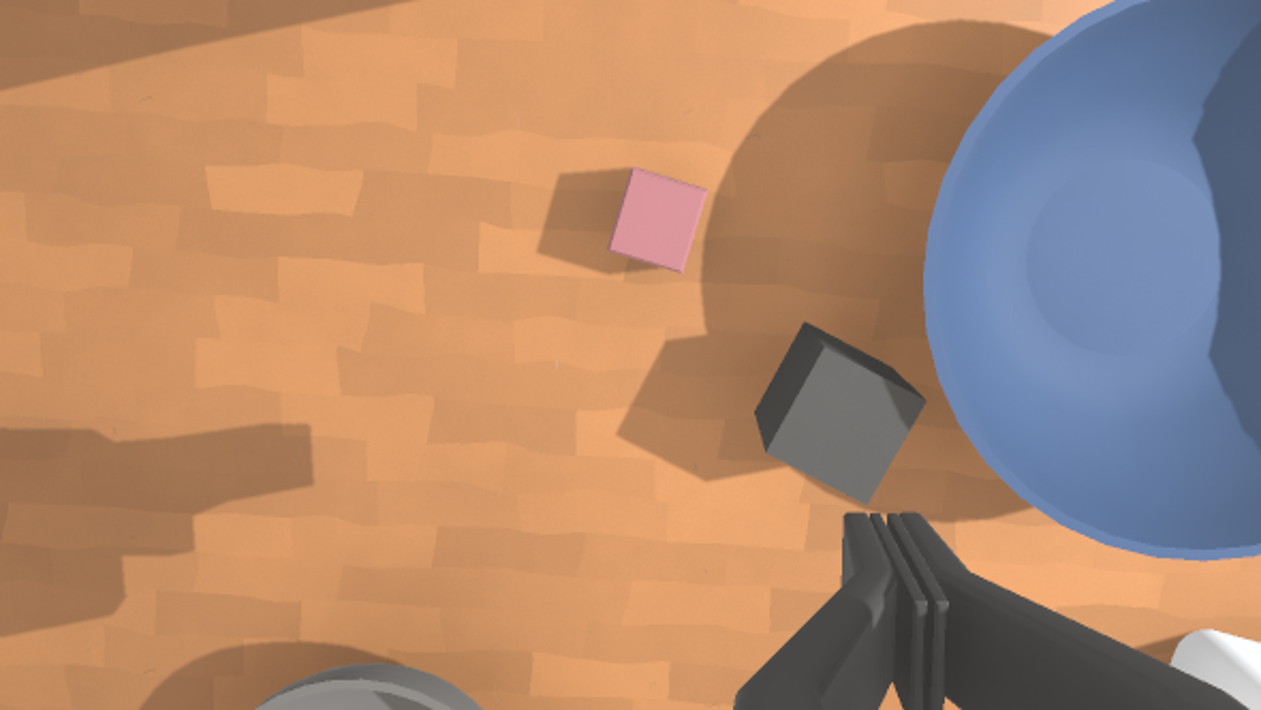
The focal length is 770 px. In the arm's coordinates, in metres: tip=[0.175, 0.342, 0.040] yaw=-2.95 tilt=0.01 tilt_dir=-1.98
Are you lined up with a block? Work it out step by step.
Block: pixel (836, 413)
Spot straight below the gripper: (806, 411)
Offset right in the image ≈ 0.008 m
Offset up in the image ≈ -0.001 m
Image right, in the arm's axes = (cos(yaw), sin(yaw)) = (cos(-2.95), sin(-2.95)) = (-0.982, -0.190)
Image up, in the arm's axes = (-sin(yaw), cos(yaw)) = (0.190, -0.982)
Move = offset right · image right + offset up · image up = 0.008 · (-0.982, -0.190) + (-0.001) · (0.190, -0.982) = (-0.008, -0.001) m
Target = tip + move = (0.175, 0.342) + (-0.008, -0.001) = (0.167, 0.341) m
Distance to move = √((-0.008)² + (-0.001)²) = 0.008 m
Lined up (within 0.02 m)? 0.008 < 0.02, so yes
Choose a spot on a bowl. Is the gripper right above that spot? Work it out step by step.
Bowl: pixel (1170, 270)
Spot straight below the gripper: (806, 411)
Offset right in the image ≈ 0.115 m
Offset up in the image ≈ 0.035 m
Image right, in the arm's axes = (cos(yaw), sin(yaw)) = (cos(-2.95), sin(-2.95)) = (-0.982, -0.190)
Image up, in the arm's axes = (-sin(yaw), cos(yaw)) = (0.190, -0.982)
Move = offset right · image right + offset up · image up = 0.115 · (-0.982, -0.190) + 0.035 · (0.190, -0.982) = (-0.106, -0.056) m
Target = tip + move = (0.175, 0.342) + (-0.106, -0.056) = (0.069, 0.286) m
Distance to move = √((-0.106)² + (-0.056)²) = 0.120 m
Lined up (within 0.02 m)? 0.120 ≥ 0.02, so no
